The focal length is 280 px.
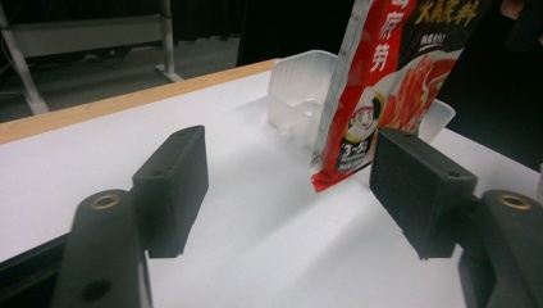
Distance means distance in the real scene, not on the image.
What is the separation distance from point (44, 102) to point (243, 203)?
5.244ft

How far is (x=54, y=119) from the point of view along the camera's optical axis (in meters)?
0.384

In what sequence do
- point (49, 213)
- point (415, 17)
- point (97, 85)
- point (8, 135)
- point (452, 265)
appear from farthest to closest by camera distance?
point (97, 85) > point (8, 135) > point (452, 265) > point (49, 213) > point (415, 17)

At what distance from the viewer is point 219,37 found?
2523mm

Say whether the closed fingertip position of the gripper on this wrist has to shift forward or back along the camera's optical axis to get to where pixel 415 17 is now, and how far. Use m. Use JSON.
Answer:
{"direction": "forward", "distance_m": 0.071}

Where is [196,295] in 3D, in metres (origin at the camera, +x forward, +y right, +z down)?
(0.228, -0.062, 0.116)

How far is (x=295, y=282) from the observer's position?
250 mm

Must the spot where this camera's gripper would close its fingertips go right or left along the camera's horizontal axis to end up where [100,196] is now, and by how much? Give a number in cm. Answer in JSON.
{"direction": "left", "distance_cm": 5.5}

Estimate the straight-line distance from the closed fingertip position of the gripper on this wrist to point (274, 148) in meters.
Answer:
0.288

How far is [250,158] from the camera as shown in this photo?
37.3 cm

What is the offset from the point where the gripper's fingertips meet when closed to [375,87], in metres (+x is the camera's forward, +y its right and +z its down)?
(0.086, 0.064, -0.049)

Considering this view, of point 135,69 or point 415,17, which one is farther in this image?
point 135,69

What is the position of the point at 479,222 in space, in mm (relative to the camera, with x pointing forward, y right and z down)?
(65, 49, 16)

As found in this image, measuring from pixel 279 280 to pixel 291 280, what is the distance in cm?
1.1

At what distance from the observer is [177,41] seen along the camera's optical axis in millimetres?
2248

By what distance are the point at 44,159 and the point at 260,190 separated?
0.809 feet

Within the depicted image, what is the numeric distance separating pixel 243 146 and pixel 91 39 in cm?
155.9

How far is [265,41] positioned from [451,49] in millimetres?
1325

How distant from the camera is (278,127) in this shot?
42.9cm

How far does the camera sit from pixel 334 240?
0.293 meters

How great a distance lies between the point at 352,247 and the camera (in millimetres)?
290

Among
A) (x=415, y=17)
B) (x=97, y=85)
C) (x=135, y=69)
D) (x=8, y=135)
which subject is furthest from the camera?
(x=135, y=69)

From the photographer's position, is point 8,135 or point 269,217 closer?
point 269,217

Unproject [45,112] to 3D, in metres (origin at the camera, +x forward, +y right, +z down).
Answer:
(1.352, -1.110, -0.206)

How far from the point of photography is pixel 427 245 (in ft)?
0.255

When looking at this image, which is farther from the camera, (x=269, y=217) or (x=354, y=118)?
(x=269, y=217)
